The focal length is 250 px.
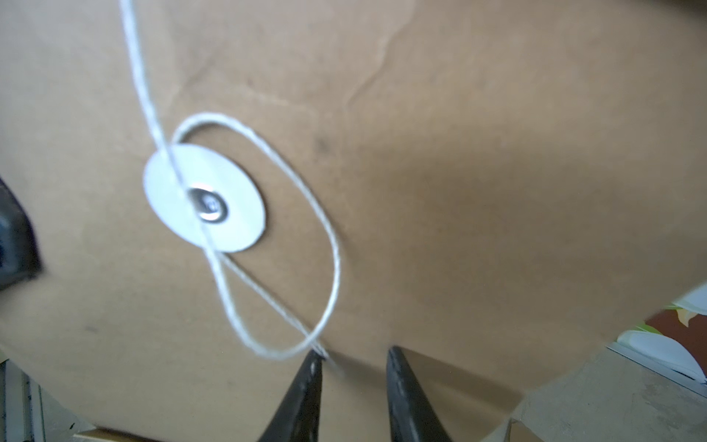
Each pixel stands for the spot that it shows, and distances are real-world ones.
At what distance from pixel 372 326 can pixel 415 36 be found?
0.251 ft

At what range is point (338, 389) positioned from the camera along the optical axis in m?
0.108

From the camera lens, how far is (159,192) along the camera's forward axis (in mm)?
68

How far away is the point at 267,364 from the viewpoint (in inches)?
4.17

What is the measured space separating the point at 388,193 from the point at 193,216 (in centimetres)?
5.5

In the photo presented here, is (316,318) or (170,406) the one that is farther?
(170,406)

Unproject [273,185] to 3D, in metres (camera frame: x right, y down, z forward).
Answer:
(-0.020, -0.008, 0.064)

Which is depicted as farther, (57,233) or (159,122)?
(57,233)

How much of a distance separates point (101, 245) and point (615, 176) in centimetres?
14.3

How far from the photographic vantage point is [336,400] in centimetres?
11.3

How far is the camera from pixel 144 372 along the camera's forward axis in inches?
4.86

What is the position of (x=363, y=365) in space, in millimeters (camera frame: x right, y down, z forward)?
(4, 53, 96)

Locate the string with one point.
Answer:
(329, 260)

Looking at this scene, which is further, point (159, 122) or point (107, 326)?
point (107, 326)

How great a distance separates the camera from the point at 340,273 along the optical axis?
7.6 centimetres

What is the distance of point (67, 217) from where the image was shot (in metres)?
0.077

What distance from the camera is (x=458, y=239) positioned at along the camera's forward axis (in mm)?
65

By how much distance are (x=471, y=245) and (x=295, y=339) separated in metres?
0.071
